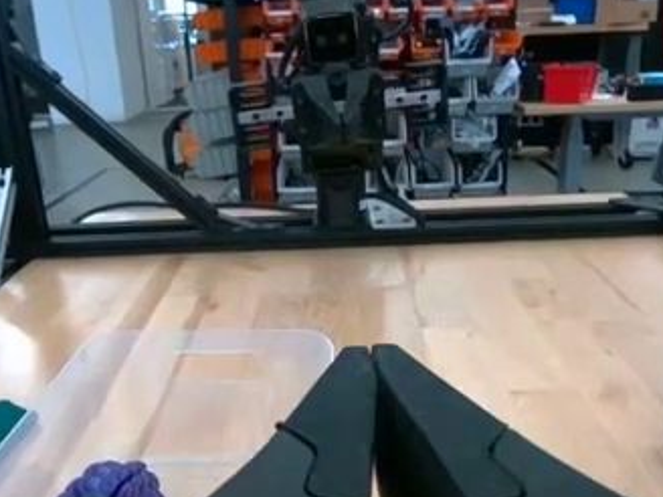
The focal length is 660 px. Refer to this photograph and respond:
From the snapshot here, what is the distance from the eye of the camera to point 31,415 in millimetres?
419

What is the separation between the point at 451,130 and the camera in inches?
88.44

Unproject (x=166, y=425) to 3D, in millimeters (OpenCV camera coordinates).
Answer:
(-107, 115, 418)

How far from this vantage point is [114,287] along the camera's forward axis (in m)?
0.640

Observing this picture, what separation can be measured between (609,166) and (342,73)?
11.620 ft

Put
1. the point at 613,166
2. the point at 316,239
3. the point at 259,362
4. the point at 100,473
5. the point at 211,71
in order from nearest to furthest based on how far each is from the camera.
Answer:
the point at 100,473 < the point at 259,362 < the point at 316,239 < the point at 211,71 < the point at 613,166

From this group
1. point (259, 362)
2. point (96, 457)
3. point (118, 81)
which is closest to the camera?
point (96, 457)

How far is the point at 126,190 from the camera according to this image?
3.370 meters

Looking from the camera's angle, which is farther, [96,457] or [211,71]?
[211,71]

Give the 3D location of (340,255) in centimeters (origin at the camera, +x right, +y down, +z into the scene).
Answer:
(0.9, 0.8, 70.4)

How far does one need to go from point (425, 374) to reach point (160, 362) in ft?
1.421

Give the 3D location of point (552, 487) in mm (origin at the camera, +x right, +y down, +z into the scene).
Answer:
(20, 22, 61)

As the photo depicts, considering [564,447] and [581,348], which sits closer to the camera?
[564,447]

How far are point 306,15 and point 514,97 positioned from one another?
1751 millimetres

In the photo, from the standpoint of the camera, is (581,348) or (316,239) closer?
(581,348)

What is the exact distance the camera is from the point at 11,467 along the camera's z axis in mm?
380

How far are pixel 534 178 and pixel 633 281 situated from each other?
2.898 meters

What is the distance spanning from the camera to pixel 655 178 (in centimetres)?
296.6

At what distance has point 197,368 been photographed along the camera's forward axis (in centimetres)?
48.6

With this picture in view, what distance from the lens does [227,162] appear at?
2714 millimetres

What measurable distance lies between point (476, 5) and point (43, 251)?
1781 mm

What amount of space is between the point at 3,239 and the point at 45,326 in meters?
0.169

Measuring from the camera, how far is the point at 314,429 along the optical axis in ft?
0.239
